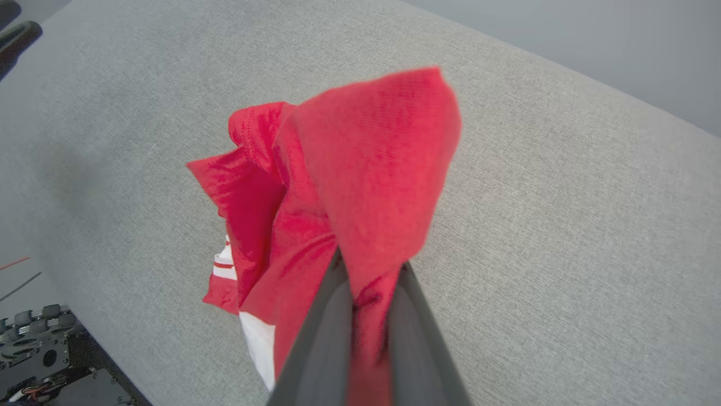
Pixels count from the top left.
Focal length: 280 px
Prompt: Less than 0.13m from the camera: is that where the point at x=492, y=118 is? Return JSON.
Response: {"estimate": false}

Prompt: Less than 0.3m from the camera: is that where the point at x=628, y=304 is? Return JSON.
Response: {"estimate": true}

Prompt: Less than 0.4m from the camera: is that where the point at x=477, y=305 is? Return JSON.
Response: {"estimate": true}

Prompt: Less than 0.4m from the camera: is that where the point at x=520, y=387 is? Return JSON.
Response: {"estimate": true}

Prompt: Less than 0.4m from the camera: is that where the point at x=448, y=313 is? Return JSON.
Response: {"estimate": true}

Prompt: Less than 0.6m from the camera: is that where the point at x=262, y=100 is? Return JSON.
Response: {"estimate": true}

